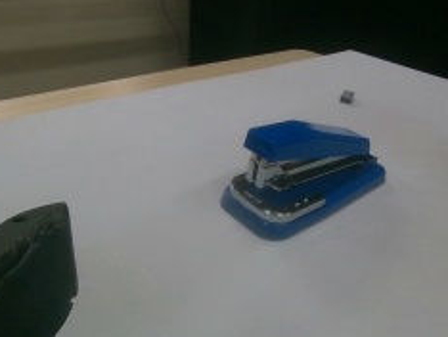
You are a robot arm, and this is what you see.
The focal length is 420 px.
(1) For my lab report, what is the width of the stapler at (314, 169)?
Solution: around 7.0 cm
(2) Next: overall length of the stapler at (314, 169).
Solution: around 11.1 cm
